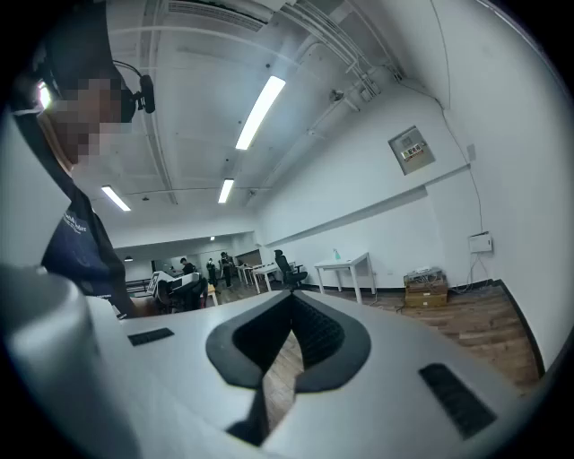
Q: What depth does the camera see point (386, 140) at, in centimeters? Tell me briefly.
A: The depth of point (386, 140) is 151.9 cm.
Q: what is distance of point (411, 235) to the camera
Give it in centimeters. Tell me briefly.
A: The camera sees point (411, 235) at a depth of 154.3 cm.
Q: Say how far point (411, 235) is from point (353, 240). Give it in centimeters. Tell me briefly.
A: The direct distance between point (411, 235) and point (353, 240) works out to 96.6 cm.
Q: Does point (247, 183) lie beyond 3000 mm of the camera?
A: Yes.
